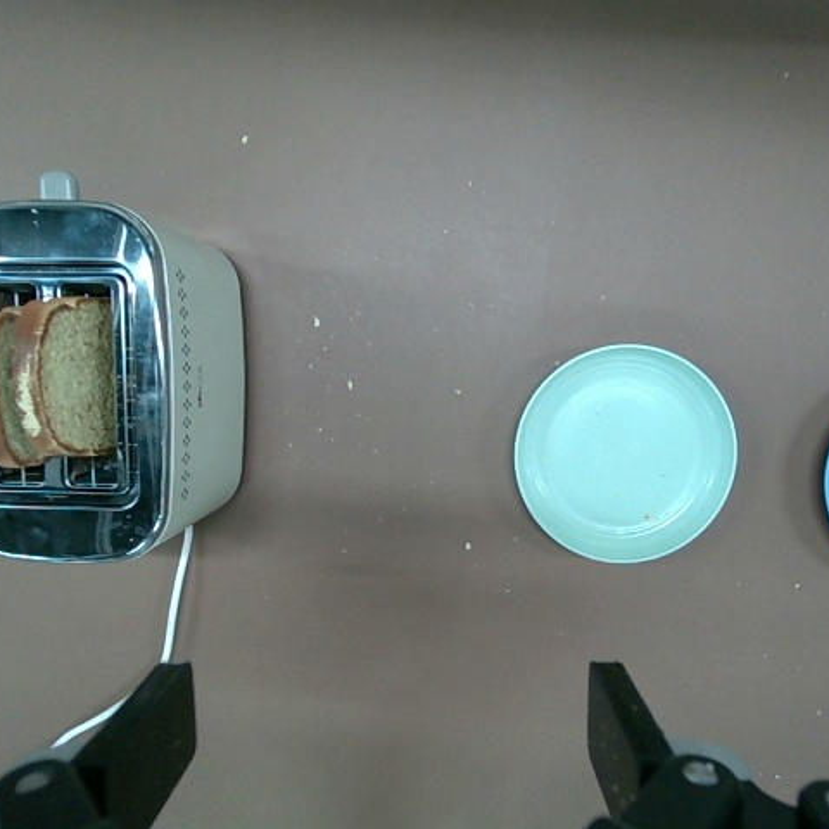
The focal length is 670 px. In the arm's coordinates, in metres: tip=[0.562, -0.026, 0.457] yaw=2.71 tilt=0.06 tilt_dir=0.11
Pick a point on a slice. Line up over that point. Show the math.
Slice: pixel (2, 439)
Going straight down, the gripper lands at: (452, 427)
Gap right in the picture ~ -0.275 m
Gap up in the picture ~ 0.026 m
Picture right, in the arm's axes = (cos(yaw), sin(yaw)) = (cos(2.71), sin(2.71)) = (-0.908, 0.418)
Picture up, in the arm's axes = (-sin(yaw), cos(yaw)) = (-0.418, -0.908)
Move = gap right * picture right + gap up * picture up = -0.275 * (-0.908, 0.418) + 0.026 * (-0.418, -0.908) = (0.239, -0.139) m
New position = tip + move = (0.562, -0.026) + (0.239, -0.139) = (0.801, -0.165) m
Length of the move = sqrt(0.239**2 + (-0.139)**2) = 0.276 m
Lined up already (within 0.02 m)? 0.276 >= 0.02, so no
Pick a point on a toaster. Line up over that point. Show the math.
Toaster: pixel (109, 508)
Going straight down, the gripper lands at: (452, 427)
Gap right in the picture ~ -0.230 m
Gap up in the picture ~ -0.028 m
Picture right, in the arm's axes = (cos(yaw), sin(yaw)) = (cos(2.71), sin(2.71)) = (-0.908, 0.418)
Picture up, in the arm's axes = (-sin(yaw), cos(yaw)) = (-0.418, -0.908)
Move = gap right * picture right + gap up * picture up = -0.230 * (-0.908, 0.418) + (-0.028) * (-0.418, -0.908) = (0.221, -0.071) m
New position = tip + move = (0.562, -0.026) + (0.221, -0.071) = (0.783, -0.097) m
Length of the move = sqrt(0.221**2 + (-0.071)**2) = 0.232 m
Lined up already (within 0.02 m)? 0.232 >= 0.02, so no
